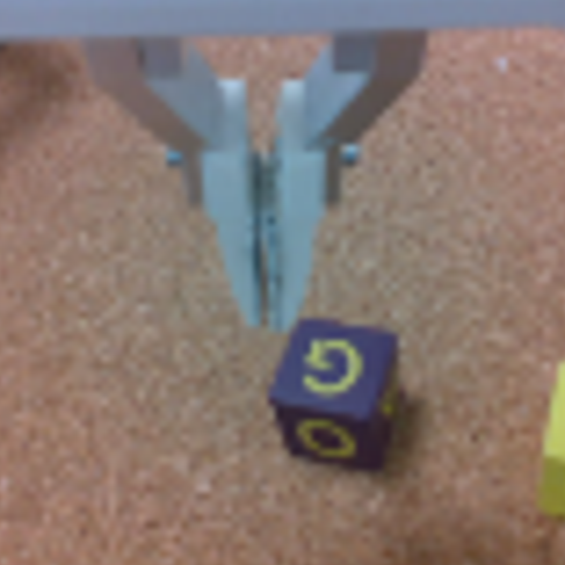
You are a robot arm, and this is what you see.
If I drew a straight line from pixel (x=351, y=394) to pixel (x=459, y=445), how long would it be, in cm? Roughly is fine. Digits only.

5

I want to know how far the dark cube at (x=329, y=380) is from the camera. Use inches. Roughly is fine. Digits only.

9

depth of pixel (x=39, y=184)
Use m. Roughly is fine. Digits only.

0.36

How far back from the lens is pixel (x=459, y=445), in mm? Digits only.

253

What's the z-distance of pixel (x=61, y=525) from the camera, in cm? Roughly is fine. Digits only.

26

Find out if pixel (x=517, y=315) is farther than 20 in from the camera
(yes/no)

no

